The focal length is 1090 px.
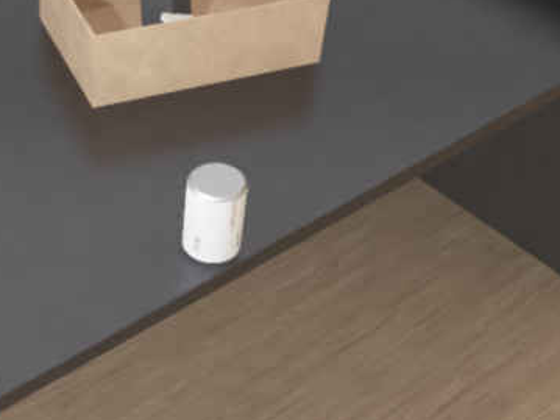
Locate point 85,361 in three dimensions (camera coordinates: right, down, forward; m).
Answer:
(-0.230, 0.179, 1.268)

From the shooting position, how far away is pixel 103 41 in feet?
5.054

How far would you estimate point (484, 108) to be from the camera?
5.614 ft

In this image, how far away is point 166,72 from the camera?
1.629m

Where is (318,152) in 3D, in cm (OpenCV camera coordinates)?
(5.5, -8.2, 158.5)

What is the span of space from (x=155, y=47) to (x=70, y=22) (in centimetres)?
13.8

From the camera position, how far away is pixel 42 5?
68.47 inches

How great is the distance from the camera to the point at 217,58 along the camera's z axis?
5.443 feet

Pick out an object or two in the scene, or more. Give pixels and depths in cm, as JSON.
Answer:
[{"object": "can", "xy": [214, 213], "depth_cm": 132.6}]

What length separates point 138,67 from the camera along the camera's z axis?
1.599m

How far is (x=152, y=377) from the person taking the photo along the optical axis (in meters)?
2.288

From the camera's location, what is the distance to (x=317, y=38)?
5.667 ft
